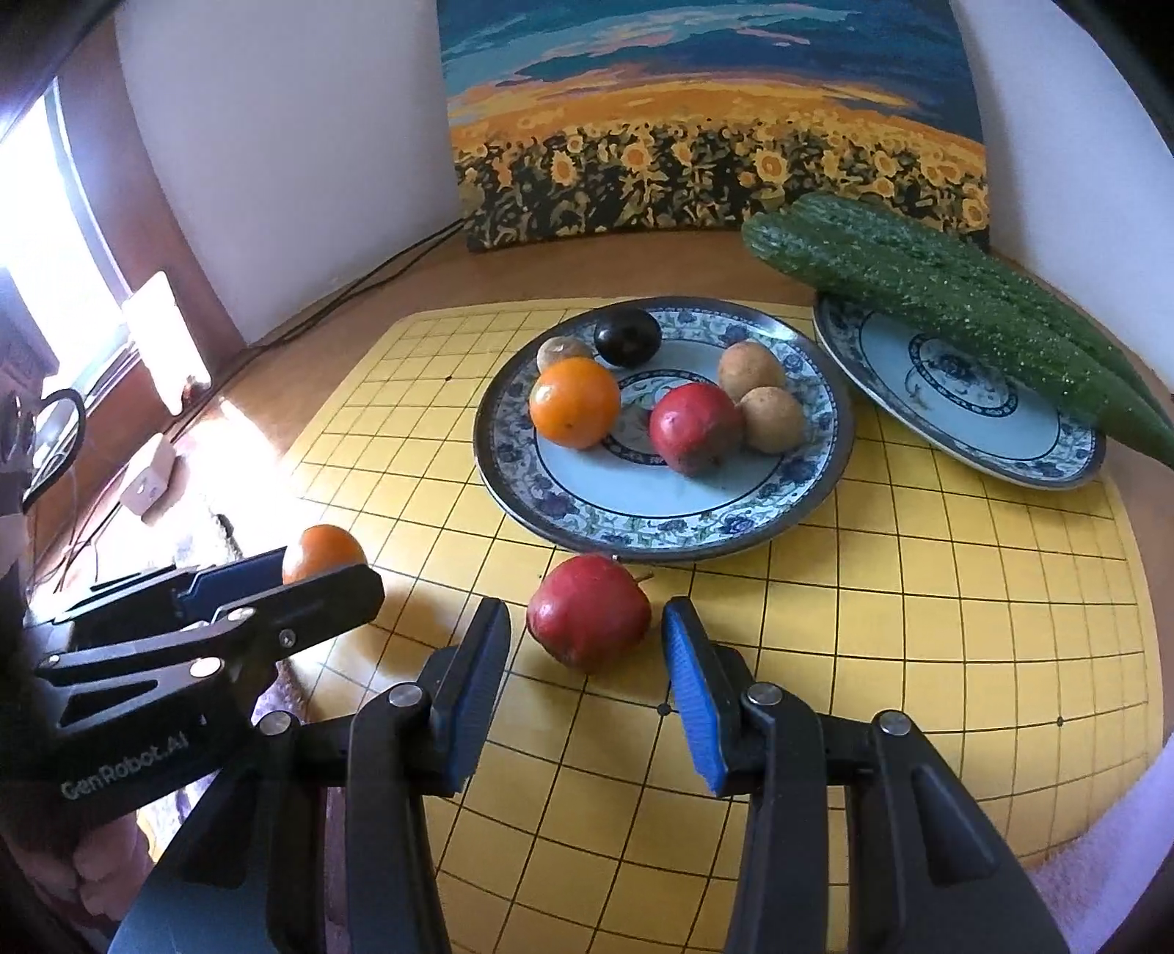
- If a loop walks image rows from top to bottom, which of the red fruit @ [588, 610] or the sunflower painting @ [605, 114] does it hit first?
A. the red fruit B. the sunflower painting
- B
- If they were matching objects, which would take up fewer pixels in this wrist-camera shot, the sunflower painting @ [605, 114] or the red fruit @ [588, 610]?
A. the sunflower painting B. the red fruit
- A
